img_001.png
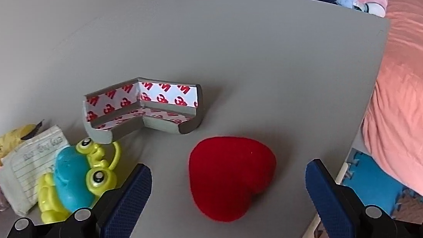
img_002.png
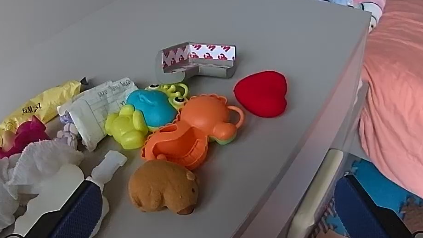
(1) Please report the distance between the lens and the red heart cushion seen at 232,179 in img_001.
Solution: 0.112 metres
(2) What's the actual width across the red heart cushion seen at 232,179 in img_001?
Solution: 0.044 metres
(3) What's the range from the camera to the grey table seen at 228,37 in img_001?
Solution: 0.244 metres
